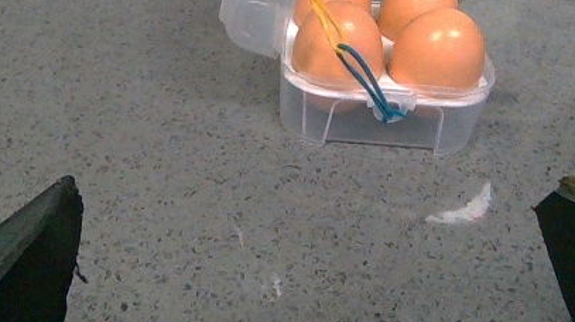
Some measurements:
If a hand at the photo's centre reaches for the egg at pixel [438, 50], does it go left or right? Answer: right
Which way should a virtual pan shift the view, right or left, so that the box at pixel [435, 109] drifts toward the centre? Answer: right
